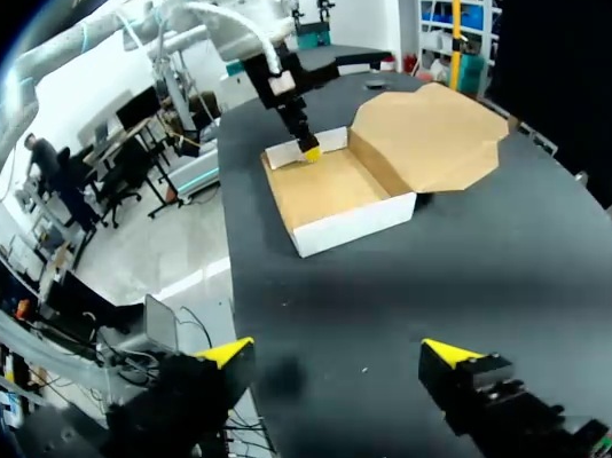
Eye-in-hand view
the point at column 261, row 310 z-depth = 23.9 cm.
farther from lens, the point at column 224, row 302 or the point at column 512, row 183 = The point at column 224, row 302.
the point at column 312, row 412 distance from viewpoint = 16.3 cm.
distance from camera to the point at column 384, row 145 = 31.0 cm.
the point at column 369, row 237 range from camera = 27.2 cm.
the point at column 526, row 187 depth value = 27.6 cm.
